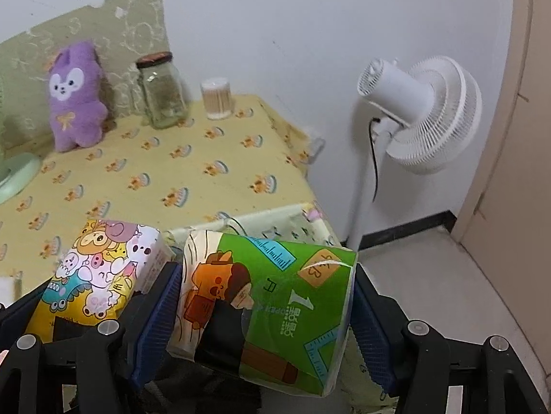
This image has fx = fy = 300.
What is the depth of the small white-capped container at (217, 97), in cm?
58.6
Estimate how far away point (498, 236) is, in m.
0.890
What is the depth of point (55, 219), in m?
0.363
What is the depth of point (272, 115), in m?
0.684
